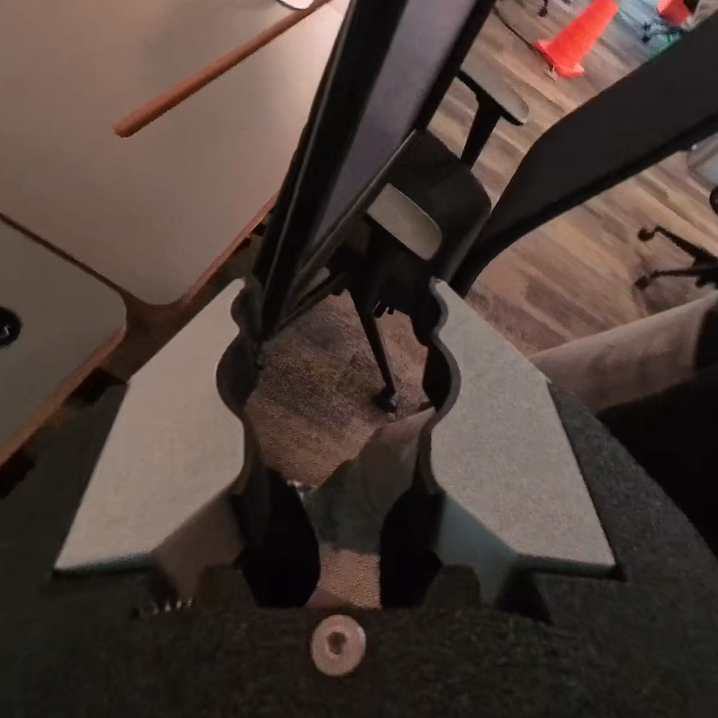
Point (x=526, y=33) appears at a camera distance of 117.7 in.
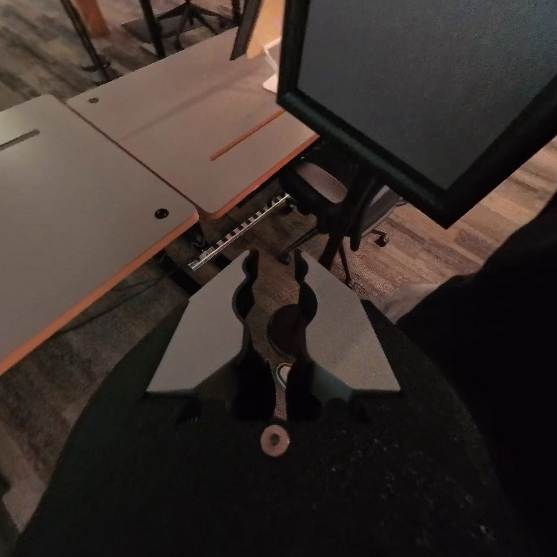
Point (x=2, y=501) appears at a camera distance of 34.9 in.
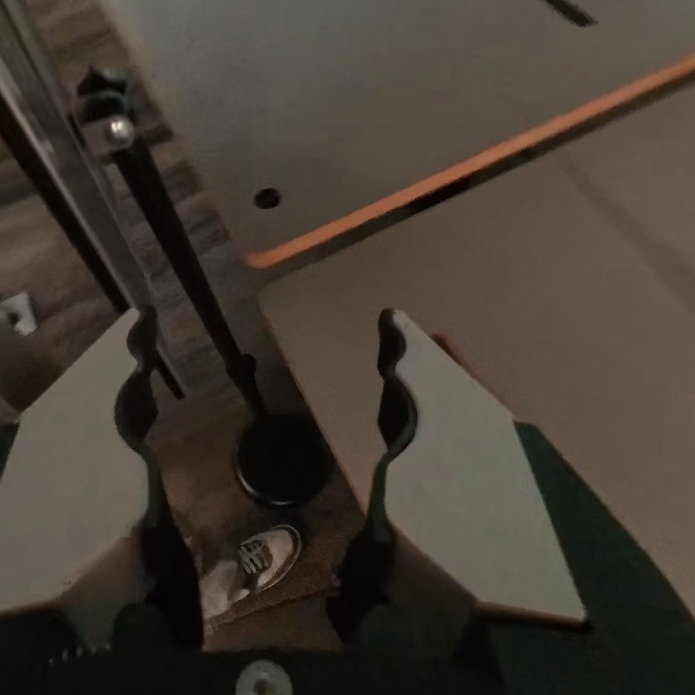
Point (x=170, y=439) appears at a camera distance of 47.3 in.
